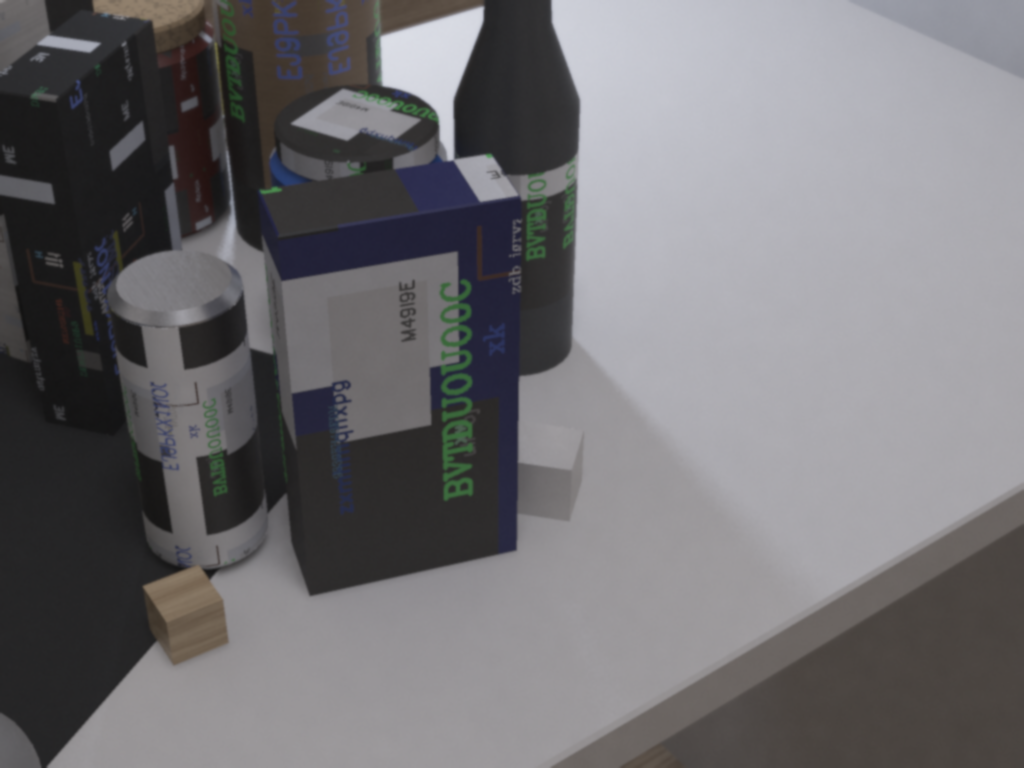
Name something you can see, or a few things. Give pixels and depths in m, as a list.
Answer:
- box [396, 367]: 0.643 m

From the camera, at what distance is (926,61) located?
1130mm

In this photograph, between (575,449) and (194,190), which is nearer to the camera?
(575,449)

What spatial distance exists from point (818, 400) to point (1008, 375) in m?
0.102

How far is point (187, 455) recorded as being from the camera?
0.667m

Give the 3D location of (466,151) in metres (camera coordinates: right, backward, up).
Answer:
(-0.021, -0.766, 0.108)

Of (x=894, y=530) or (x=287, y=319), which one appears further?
(x=894, y=530)

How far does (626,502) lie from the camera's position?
29.52 inches

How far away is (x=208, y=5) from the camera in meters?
3.476

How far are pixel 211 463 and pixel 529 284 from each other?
7.80 inches

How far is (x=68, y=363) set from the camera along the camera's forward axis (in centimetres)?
76.5

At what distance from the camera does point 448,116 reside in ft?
3.473

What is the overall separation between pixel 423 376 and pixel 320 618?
117 millimetres

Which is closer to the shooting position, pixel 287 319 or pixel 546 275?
pixel 287 319

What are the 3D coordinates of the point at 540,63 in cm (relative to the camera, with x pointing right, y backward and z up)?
(1.3, -74.1, 14.5)

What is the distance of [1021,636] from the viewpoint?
4.276 ft

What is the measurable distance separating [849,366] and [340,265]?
33.1 centimetres

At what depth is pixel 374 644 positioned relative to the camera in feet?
2.217
